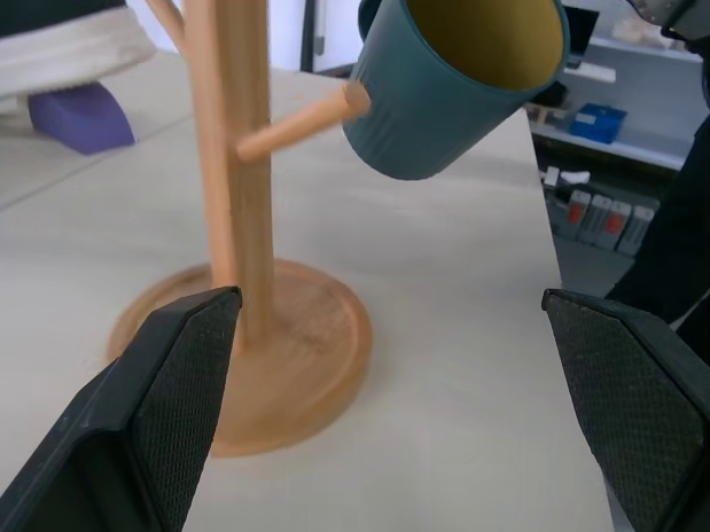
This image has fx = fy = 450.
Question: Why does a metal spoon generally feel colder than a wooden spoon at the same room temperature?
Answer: Metal conducts heat away from the hand more quickly than wood does.

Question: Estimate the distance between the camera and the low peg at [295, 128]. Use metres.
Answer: It's about 0.136 m away.

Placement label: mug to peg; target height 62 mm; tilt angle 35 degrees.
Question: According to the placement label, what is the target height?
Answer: 62 mm

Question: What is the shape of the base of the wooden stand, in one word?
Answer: Round

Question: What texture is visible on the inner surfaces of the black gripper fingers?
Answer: A fine, mesh-like texture

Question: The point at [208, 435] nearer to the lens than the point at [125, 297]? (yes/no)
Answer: yes

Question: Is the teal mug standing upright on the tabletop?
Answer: No, the teal mug is tilted and held above the tabletop.

